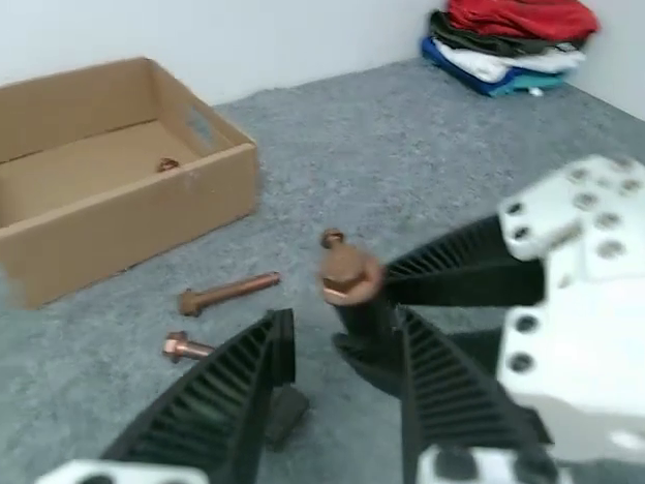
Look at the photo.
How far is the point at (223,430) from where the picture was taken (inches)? 3.3 inches
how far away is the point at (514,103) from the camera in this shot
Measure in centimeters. 60.5 centimeters
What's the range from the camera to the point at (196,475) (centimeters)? 7.1 centimeters
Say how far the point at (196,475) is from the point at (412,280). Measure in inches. 4.1 inches
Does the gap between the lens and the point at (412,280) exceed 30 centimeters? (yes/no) no
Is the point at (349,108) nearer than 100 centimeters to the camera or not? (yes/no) yes
